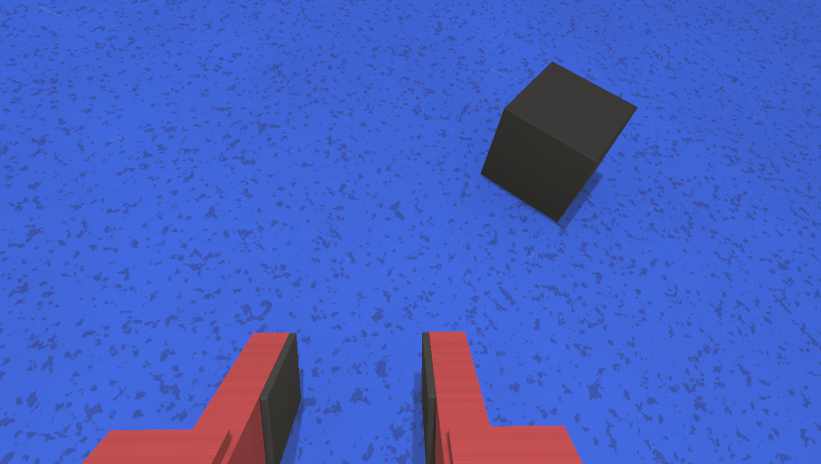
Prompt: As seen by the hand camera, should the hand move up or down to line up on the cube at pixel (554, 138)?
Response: up

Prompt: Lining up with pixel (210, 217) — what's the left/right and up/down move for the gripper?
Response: 0.050 m to the left, then 0.025 m up

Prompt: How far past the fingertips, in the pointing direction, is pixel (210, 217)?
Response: approx. 0.044 m

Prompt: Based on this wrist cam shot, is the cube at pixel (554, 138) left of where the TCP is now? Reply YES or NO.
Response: NO

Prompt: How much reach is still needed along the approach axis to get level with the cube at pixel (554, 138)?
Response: approx. 0.041 m

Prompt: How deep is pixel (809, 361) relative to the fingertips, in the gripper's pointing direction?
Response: approx. 0.025 m

